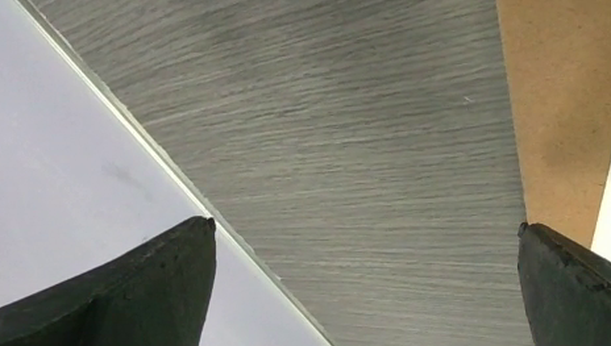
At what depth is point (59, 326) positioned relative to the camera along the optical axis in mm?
82

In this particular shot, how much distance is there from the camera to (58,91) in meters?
0.316

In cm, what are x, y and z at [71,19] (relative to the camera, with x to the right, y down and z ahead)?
(-8.2, -5.5, 21.2)

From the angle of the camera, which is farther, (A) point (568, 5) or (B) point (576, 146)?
(B) point (576, 146)

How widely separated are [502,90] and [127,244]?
0.257 meters

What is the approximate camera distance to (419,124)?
0.552 ft

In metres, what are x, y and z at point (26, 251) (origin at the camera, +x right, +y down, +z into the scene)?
(-0.137, 0.039, 0.302)

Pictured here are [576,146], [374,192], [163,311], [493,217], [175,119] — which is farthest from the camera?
[175,119]

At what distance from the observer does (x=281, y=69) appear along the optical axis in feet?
0.589

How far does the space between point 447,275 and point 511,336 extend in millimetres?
44

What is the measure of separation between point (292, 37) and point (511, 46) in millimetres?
64

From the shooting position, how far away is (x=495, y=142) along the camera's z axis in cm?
15.9

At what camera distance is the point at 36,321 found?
0.084 meters

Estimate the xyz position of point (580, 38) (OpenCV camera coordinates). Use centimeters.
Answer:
(6.2, -3.1, 12.2)

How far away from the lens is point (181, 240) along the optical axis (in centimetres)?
12.8

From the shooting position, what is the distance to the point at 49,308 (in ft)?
0.297

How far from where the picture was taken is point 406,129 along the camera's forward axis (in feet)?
0.567

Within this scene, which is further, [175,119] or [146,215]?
[146,215]

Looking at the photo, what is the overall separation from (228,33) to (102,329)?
110 millimetres

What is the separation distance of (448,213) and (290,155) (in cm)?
6.1

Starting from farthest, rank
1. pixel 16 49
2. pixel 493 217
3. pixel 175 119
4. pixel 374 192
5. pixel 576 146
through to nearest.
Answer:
pixel 16 49, pixel 175 119, pixel 374 192, pixel 493 217, pixel 576 146

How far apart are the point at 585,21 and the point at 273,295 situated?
0.331 metres
